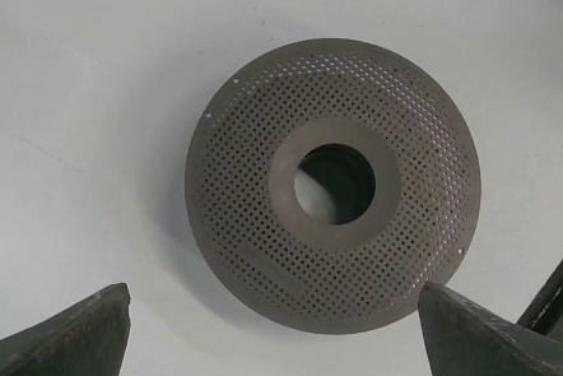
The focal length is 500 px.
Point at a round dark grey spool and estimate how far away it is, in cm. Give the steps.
Pixel: (316, 275)
Edge pixels: (186, 186), (479, 186)
Span in the image = 479 − 186 = 293 px
Real span ≈ 19.6 cm
Distance from the camera = focal length × real span / span in the image = 500 × 19.6 / 293 = 33.4 cm
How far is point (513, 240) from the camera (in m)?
0.400
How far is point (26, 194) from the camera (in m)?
0.380
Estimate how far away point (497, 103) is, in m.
0.407
